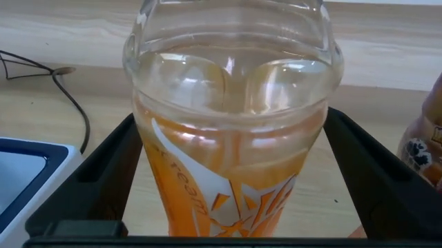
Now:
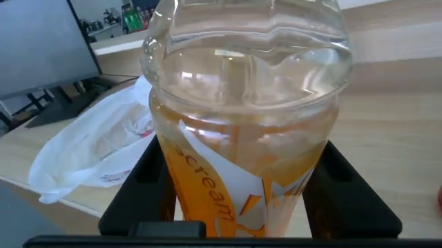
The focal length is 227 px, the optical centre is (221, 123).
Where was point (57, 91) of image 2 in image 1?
out of view
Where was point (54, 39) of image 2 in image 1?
out of view
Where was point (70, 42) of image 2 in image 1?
out of view
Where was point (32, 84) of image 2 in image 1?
out of view
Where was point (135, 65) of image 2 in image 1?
out of view
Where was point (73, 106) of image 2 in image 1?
out of view
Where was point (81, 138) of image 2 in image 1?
out of view
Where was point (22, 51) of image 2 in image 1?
out of view
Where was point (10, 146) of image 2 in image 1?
out of view
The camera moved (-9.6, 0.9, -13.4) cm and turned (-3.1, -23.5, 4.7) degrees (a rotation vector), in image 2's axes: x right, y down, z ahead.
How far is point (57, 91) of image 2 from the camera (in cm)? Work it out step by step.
In image 1: out of view, so can't triangulate
Depth ~ 81.3 cm
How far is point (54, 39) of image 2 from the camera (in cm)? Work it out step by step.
In image 1: out of view, so can't triangulate
Depth ~ 68.8 cm
